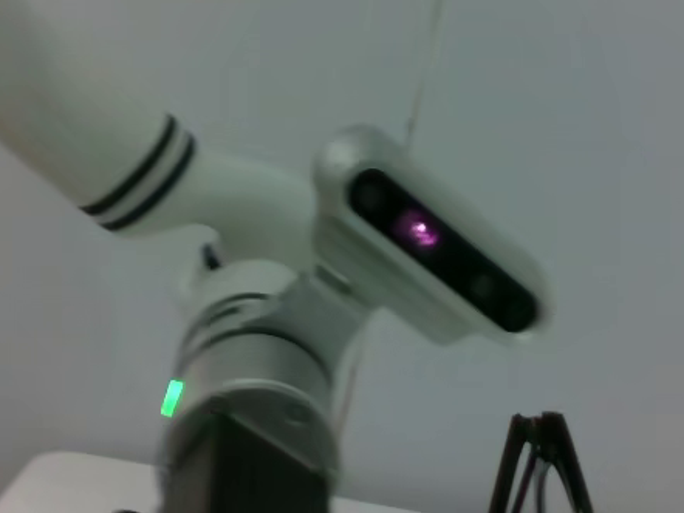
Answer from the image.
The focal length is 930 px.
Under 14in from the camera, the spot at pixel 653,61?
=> no
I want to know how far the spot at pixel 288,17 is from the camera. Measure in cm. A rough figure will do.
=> 66cm
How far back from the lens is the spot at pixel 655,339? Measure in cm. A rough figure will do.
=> 74cm
